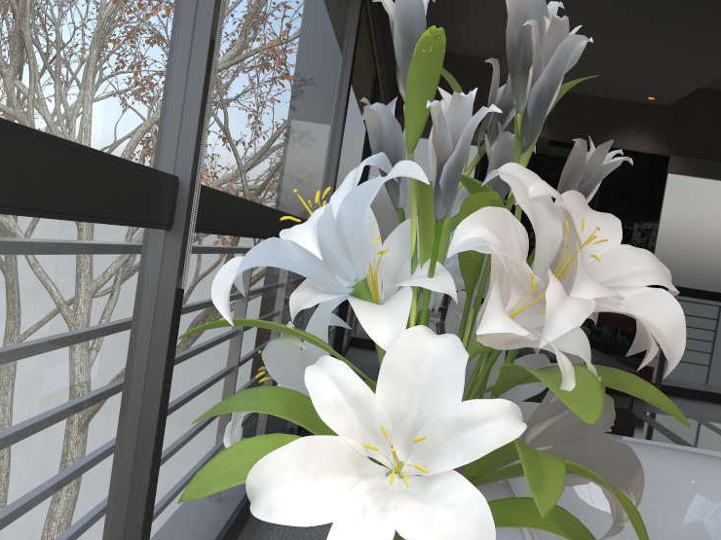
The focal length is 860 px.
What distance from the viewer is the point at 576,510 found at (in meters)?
2.69

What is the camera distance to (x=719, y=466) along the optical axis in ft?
9.02

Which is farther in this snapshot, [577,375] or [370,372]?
[370,372]

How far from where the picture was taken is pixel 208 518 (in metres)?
3.37

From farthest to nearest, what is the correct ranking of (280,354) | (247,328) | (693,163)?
(693,163) > (247,328) > (280,354)

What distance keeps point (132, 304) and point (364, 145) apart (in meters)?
2.45

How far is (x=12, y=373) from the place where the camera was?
13.5m

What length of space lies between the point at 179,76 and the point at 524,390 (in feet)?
8.54

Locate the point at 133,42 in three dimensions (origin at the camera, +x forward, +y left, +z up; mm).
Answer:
(11915, 3106, 3121)

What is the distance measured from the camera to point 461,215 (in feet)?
2.66

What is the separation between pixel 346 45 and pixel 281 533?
12.8ft

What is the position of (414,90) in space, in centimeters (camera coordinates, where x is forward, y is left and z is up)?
(78, -5, 16)

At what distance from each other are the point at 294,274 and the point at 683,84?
2318 millimetres

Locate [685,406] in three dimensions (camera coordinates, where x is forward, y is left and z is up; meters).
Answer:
(4.08, -1.54, -0.65)

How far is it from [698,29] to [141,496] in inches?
139

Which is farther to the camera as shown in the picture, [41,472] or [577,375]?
[41,472]

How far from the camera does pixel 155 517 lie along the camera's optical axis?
280 centimetres

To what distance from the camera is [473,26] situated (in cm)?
410

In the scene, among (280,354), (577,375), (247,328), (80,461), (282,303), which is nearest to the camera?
(577,375)

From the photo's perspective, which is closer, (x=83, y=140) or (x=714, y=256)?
(x=714, y=256)

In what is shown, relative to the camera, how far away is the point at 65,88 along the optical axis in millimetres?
14888

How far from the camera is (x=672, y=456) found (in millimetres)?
2785

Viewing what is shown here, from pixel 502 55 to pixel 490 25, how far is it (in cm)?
15
